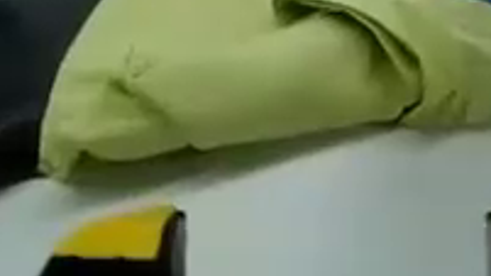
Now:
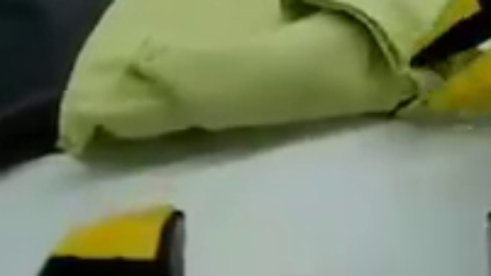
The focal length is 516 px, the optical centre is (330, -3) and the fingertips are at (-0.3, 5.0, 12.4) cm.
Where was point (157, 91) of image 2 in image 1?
[145, 108]
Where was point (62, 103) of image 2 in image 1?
[43, 123]
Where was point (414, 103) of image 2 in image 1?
[418, 109]
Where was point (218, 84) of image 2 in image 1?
[210, 97]
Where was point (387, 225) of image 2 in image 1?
[393, 241]
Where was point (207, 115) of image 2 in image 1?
[199, 133]
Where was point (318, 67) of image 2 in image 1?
[316, 74]
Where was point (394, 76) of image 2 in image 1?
[399, 80]
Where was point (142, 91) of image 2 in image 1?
[129, 108]
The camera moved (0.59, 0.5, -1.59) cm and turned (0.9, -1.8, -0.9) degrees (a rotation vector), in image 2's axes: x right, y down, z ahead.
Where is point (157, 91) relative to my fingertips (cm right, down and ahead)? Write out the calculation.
Match in image 1: (145, 108)
Lens distortion: noticeable, but triangulation still works here
Corrected for the turn = (145, 108) rotated by (-0.9, 1.8, 0.9) degrees = (161, 112)
Shift in y = 112 - 91 = 21 px
Pixels from centre = 112 - (-3) = 115 px
Depth = (focal length * move down - pixels from centre * move ahead) / shift = (516 * 0.5 - 115 * (-1.59)) / 21 = (258 - (-182.85)) / 21 = 440.85 / 21 = 21.0 cm
Right of the camera ~ -7.4 cm
Down from the camera ~ 4.1 cm
From the fingertips = (right, down, depth) - fingertips = (-7.4, 4.1, 21.0) - (-0.3, 5.0, 12.4) = (-7.1, -0.9, 8.6) cm
Between the fingers? no
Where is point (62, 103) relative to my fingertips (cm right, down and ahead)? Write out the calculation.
Match in image 1: (43, 123)
Lens distortion: too large to triangulate
Depth ~ 21.0 cm
Right of the camera ~ -12.3 cm
Down from the camera ~ 4.9 cm
From the fingertips = (right, down, depth) - fingertips = (-12.3, 4.9, 21.0) - (-0.3, 5.0, 12.4) = (-12.0, -0.1, 8.6) cm
Between the fingers? no
